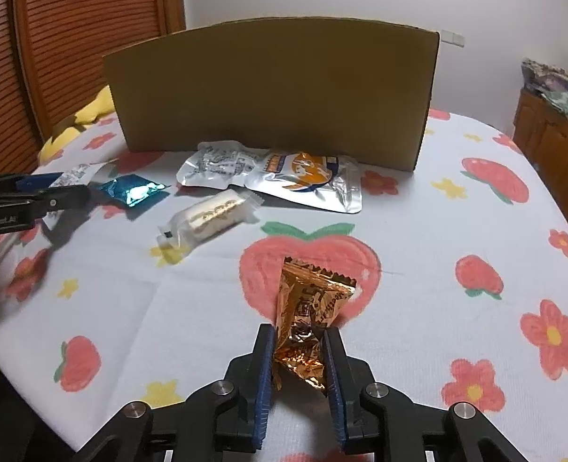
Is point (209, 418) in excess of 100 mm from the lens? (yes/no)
No

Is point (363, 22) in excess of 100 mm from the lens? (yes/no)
Yes

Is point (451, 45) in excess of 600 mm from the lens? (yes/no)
Yes

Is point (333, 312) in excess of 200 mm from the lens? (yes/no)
No

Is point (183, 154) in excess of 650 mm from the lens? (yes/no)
No

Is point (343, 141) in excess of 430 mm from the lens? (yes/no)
No

